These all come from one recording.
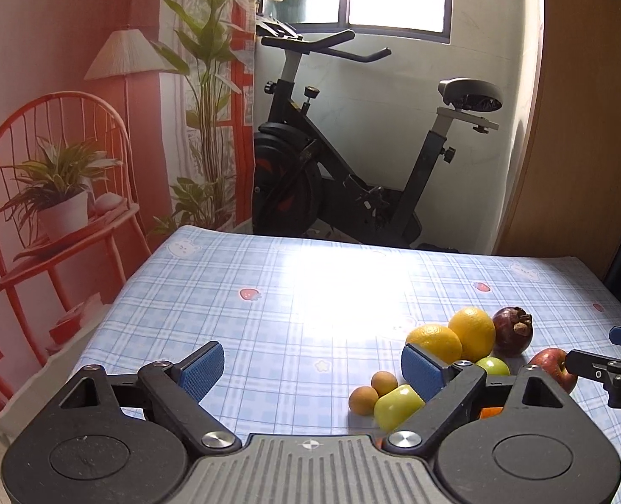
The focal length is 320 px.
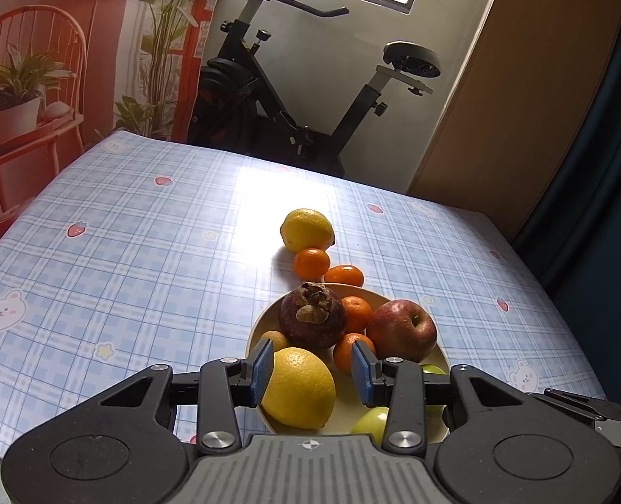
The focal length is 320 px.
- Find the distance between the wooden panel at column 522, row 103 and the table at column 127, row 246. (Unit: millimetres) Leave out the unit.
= 772
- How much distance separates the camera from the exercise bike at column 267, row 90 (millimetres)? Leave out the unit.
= 1071
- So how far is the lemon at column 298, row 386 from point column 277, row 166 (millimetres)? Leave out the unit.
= 446
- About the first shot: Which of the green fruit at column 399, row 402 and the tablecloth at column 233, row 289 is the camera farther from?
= tablecloth
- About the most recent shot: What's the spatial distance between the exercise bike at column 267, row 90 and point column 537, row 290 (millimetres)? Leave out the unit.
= 1067
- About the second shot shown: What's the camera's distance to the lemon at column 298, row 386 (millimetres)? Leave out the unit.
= 180
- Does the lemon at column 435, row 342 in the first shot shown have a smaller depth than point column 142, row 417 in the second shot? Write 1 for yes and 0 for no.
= 0
